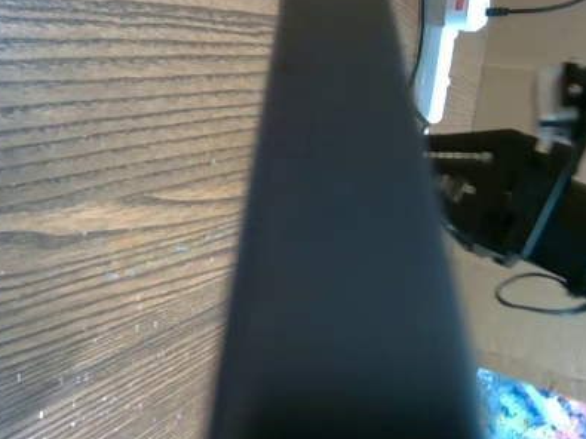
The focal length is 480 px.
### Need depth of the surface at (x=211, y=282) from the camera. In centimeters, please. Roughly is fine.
28 cm

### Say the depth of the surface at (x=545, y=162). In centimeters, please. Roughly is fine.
26 cm

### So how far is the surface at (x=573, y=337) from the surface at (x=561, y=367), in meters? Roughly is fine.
0.07 m

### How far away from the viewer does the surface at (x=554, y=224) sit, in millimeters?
271 mm

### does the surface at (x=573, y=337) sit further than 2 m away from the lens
no

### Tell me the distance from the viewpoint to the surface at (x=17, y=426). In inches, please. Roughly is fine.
7 in

